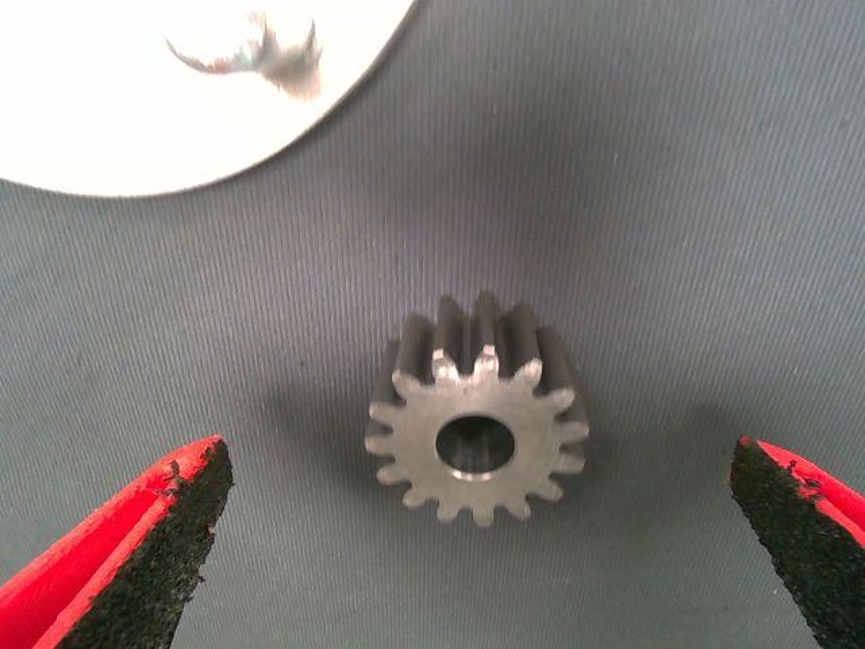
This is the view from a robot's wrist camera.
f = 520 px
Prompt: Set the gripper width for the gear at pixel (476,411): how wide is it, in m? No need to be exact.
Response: 0.04

